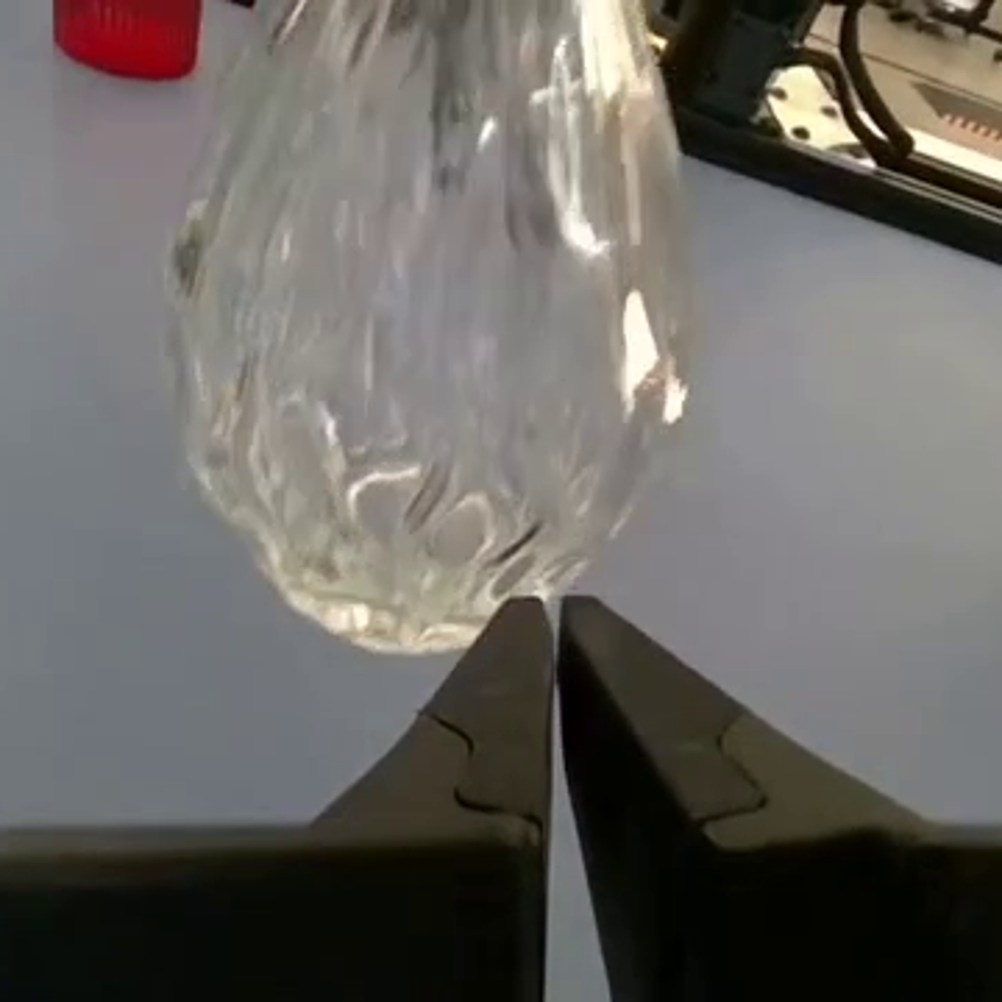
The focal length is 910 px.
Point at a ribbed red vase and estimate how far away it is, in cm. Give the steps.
Location: (154, 43)
Endpoints: (57, 38), (196, 38)
Size in pixels = 196 - 57 = 139 px
True size ≈ 4.9 cm
Distance = focal length · true size / size in pixels = 910 · 4.9 / 139 = 32.1 cm
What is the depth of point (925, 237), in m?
0.451
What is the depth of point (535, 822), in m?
0.060
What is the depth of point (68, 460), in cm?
19.7
